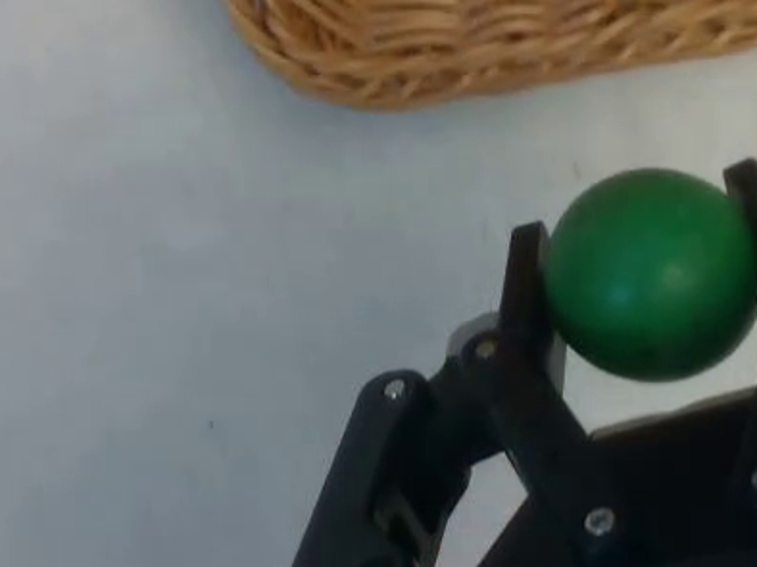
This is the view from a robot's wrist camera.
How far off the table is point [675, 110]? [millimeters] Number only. 0
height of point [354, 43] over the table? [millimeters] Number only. 53
